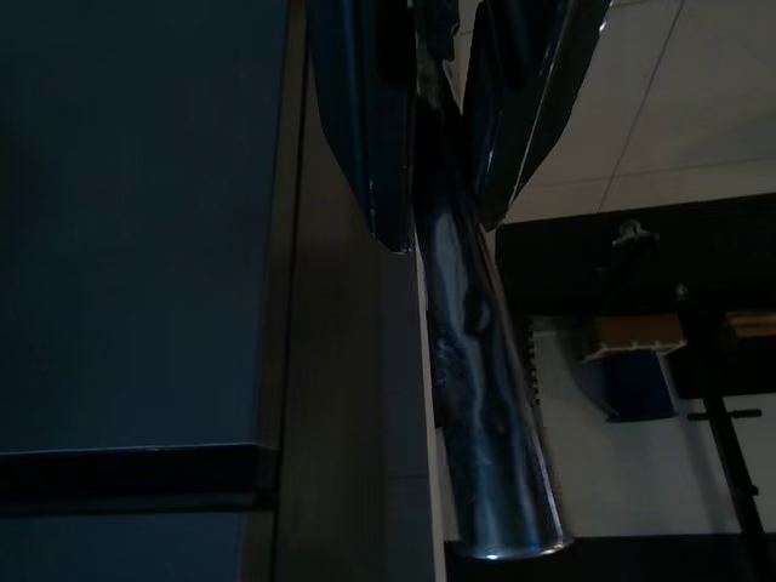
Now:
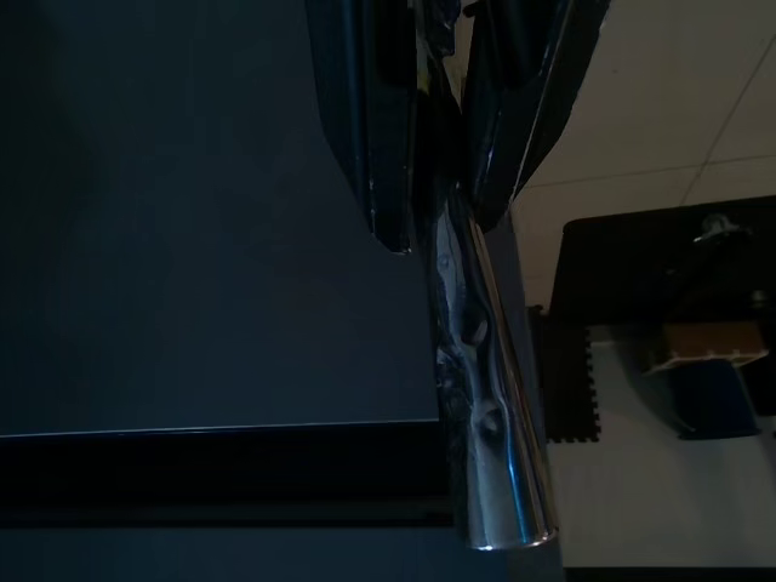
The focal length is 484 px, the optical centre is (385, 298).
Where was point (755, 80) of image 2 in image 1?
[647, 109]
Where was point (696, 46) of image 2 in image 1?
[591, 80]
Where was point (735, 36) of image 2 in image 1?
[623, 73]
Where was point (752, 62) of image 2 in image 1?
[641, 94]
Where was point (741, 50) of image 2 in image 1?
[630, 84]
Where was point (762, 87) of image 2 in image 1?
[653, 115]
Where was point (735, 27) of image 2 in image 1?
[622, 65]
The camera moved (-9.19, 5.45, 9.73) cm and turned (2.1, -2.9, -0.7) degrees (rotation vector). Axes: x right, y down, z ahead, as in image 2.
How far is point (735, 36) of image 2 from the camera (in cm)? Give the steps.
Match in image 1: (623, 73)
Lens distortion: small
With the camera's turn undone = (623, 73) rotated by (-2.1, 2.9, 0.7) degrees = (653, 92)
Disparity in x = 653 - 735 = -82 px
Pixels from centre = 653 - 385 = 268 px
Depth = (focal length * move right - pixels from centre * move ahead) / disparity = (484 * (-9.19) - 268 * 9.73) / (-82) = (-4447.96 - 2607.64) / (-82) = -7055.6 / (-82) = 86.0 cm
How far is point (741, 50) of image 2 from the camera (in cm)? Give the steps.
Match in image 1: (630, 84)
Lens distortion: small
With the camera's turn undone = (630, 84) rotated by (-2.1, 2.9, 0.7) degrees = (660, 103)
Disparity in x = 660 - 741 = -81 px
Pixels from centre = 660 - 385 = 275 px
Depth = (focal length * move right - pixels from centre * move ahead) / disparity = (484 * (-9.19) - 275 * 9.73) / (-81) = (-4447.96 - 2675.75) / (-81) = -7123.71 / (-81) = 87.9 cm
